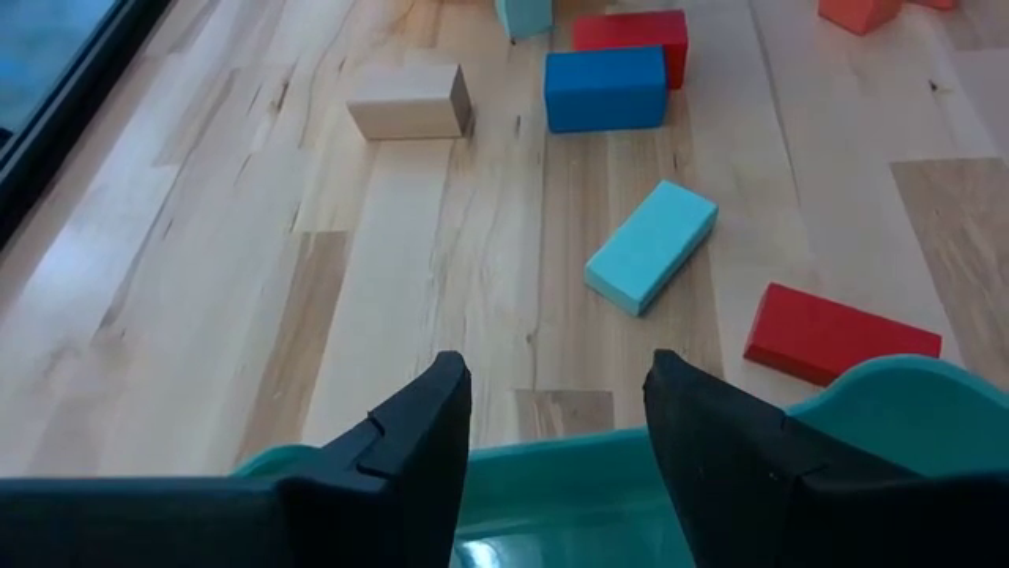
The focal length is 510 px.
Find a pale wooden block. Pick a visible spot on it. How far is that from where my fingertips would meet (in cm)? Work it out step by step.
Where the fingertips would meet: pixel (556, 378), depth ~ 11.0 cm
Pale wooden block: pixel (409, 103), depth ~ 27.3 cm
Ahead = object depth - fingertip depth = 27.3 - 11.0 = 16.3 cm
Right of the fingertips ~ -6.4 cm
Down from the fingertips ~ -11.9 cm
Total distance = sqrt(ahead**2 + right**2 + down**2) = sqrt(16.3**2 + (-6.4)**2 + (-11.9)**2) = 21.2 cm
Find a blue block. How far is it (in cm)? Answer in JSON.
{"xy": [607, 87], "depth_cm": 25.3}
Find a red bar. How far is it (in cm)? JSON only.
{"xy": [834, 335], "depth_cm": 18.8}
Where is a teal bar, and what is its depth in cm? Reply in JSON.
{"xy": [650, 245], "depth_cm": 21.9}
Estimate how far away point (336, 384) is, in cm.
22.7
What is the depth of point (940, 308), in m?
0.202
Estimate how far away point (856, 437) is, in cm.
13.8
